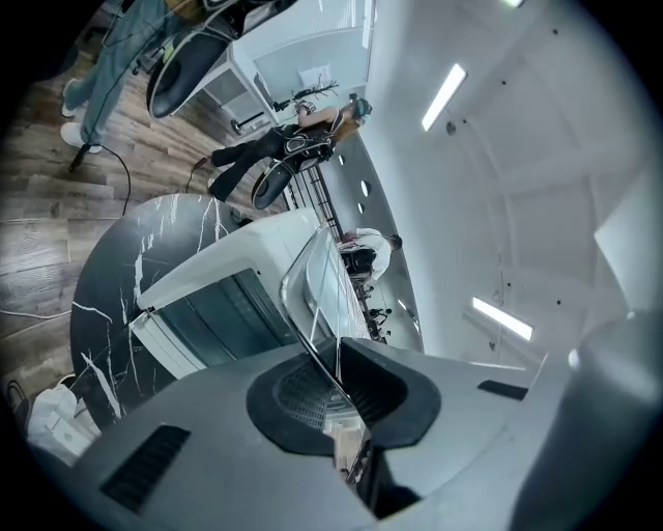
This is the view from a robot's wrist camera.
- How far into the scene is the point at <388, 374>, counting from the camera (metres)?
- About 0.06 meters
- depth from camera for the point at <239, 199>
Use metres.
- About 1.69 meters
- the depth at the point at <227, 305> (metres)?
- About 0.29 meters
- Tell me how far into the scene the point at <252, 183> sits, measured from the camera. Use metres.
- About 2.03 meters
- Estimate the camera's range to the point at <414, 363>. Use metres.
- About 0.06 meters
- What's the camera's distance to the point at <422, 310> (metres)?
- About 3.43 meters
